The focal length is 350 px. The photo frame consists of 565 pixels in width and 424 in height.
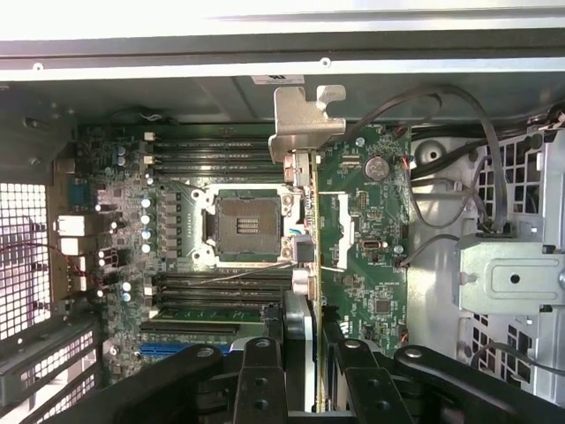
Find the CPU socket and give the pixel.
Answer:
[244,225]

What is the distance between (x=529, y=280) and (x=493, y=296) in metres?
0.025

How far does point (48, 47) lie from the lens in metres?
0.164

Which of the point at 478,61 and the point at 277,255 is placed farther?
the point at 277,255

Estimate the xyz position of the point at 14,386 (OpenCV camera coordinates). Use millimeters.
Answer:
(-179, 114, 231)

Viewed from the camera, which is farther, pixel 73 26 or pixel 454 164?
pixel 454 164

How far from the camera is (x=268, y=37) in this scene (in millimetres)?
158

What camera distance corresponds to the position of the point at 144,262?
1.056ft

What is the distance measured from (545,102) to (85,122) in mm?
368

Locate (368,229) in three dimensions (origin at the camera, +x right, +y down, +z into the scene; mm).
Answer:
(77, 11, 308)

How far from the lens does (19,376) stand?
23.5 centimetres

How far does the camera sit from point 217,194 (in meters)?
0.313

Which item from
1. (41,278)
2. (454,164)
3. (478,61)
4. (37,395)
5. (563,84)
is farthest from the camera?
(454,164)

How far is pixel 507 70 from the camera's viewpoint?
15.6 centimetres

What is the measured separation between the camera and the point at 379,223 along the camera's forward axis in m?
0.307

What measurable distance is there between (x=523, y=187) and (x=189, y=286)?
0.921ft

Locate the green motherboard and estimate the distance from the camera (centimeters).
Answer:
(366, 239), 30.8 centimeters

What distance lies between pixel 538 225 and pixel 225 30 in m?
0.230

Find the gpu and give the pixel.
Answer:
[305,239]

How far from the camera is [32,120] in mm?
235
